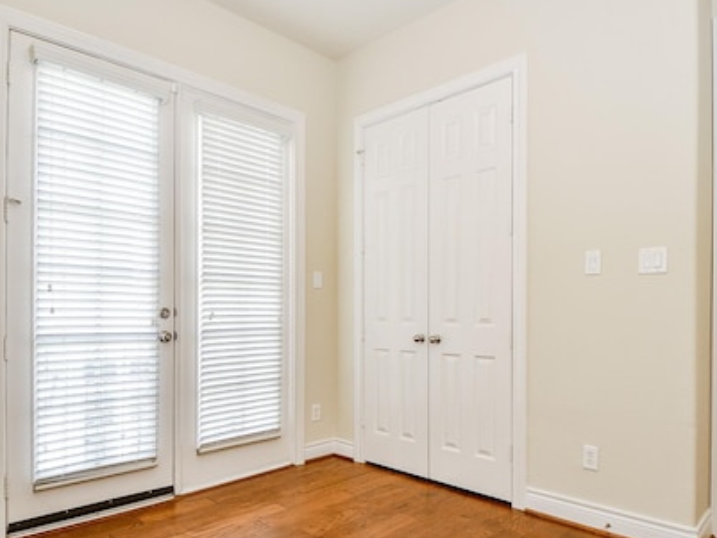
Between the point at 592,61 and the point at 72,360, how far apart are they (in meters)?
3.00

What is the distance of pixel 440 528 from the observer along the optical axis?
7.97 ft

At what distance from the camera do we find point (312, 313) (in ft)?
12.2

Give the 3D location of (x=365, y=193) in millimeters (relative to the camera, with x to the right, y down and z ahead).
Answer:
(64, -526, 3710)

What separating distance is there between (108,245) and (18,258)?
39 centimetres

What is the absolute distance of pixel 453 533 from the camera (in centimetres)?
236

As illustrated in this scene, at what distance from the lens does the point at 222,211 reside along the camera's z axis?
128 inches

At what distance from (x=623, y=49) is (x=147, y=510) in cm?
341

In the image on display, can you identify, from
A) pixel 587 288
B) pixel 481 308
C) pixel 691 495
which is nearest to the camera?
pixel 691 495

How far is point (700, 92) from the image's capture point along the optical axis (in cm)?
224

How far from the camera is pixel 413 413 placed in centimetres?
325

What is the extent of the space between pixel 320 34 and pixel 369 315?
196 cm

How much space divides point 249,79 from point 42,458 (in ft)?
8.19

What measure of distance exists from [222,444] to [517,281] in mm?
2035

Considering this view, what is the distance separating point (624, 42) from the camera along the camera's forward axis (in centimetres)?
244

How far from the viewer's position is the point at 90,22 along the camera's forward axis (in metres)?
2.86

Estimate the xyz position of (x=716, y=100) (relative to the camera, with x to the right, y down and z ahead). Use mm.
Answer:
(1693, -789, 2358)

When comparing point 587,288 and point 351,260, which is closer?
point 587,288

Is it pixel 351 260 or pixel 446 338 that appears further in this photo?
pixel 351 260

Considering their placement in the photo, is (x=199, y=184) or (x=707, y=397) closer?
(x=707, y=397)

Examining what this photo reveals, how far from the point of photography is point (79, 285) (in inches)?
106

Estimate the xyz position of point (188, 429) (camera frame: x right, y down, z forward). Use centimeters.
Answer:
(-99, 96, 301)

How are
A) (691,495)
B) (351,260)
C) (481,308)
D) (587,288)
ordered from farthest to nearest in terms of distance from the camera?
1. (351,260)
2. (481,308)
3. (587,288)
4. (691,495)
